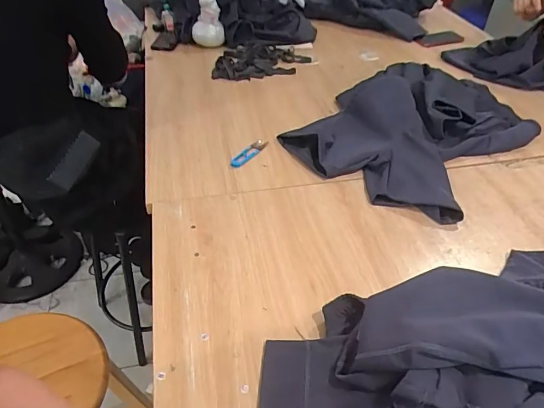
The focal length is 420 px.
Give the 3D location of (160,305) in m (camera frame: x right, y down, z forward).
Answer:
(-0.165, 0.150, 0.622)

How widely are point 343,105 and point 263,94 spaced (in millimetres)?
213

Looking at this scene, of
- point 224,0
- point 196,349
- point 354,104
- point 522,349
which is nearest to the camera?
point 522,349

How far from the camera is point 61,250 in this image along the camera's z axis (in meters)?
1.615

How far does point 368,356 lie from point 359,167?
1.531 ft

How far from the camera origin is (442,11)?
153.2cm

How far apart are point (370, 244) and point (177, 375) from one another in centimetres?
38.2

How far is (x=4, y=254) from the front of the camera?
1.516 metres

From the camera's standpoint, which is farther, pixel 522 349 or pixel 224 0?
pixel 224 0

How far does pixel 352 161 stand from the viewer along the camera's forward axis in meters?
0.885

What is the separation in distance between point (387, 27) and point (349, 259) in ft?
3.366

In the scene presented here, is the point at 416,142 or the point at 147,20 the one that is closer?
the point at 416,142

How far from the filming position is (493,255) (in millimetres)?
714

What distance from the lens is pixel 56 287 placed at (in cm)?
150.0

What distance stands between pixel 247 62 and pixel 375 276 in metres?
0.763

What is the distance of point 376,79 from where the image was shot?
41.41 inches

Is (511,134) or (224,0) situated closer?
(511,134)

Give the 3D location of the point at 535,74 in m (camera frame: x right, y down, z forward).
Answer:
(0.721, -0.354, 1.152)

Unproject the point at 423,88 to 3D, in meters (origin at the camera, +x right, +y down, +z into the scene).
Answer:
(0.366, -0.280, 1.020)

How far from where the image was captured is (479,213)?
79.5cm

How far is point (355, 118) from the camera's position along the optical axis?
98.1 cm

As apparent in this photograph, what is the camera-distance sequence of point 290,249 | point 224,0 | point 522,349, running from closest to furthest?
point 522,349 → point 290,249 → point 224,0

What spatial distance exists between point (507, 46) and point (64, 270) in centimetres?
161.9
